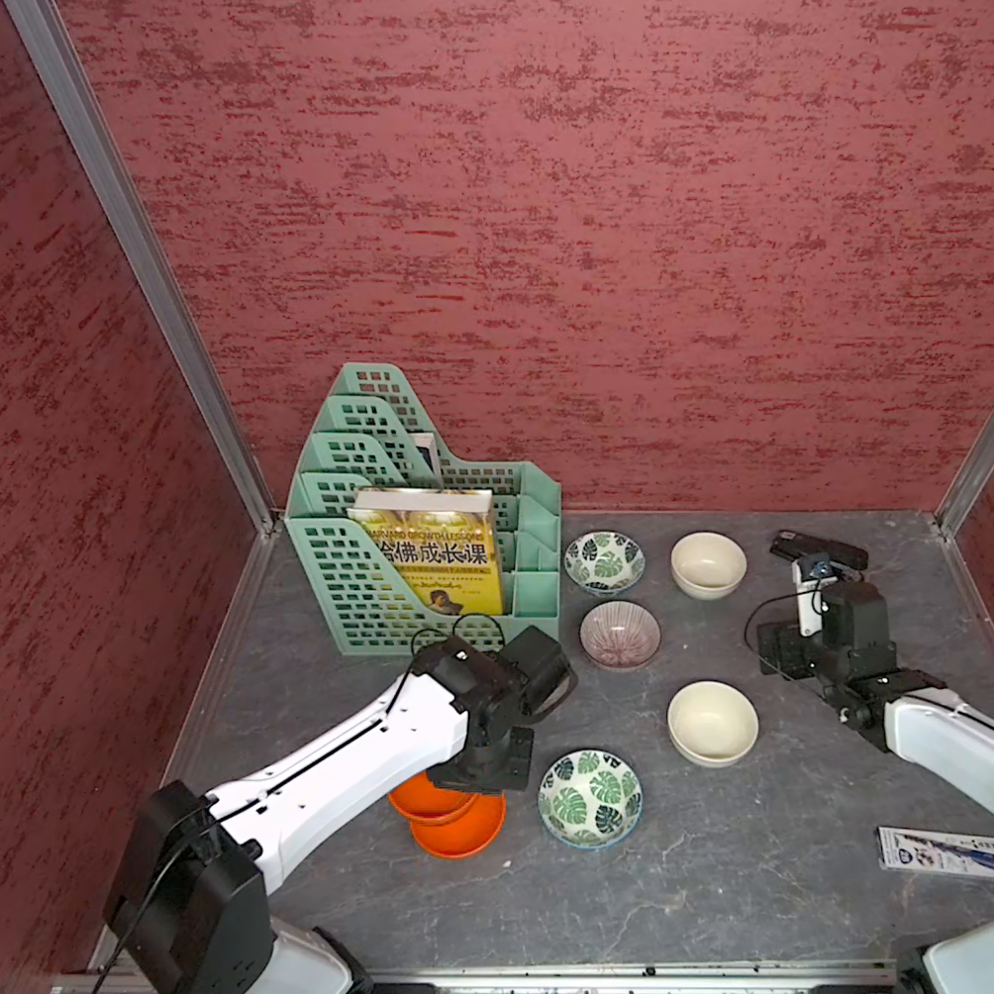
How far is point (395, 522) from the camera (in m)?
0.864
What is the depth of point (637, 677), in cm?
102.7
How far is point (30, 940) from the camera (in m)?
0.741
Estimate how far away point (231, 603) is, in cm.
117.3
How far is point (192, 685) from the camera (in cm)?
105.8
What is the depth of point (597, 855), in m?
0.870
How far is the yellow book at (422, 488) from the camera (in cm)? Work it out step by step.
Edges: (355, 490), (490, 487)
Physical size: about 16.7 cm
Size in pixels = sqrt((490 - 355)^2 + (490 - 487)^2) = 135 px
Focal length: about 720 px
Depth = focal length * physical size / size in pixels = 720 * 16.7 / 135 = 89.1 cm
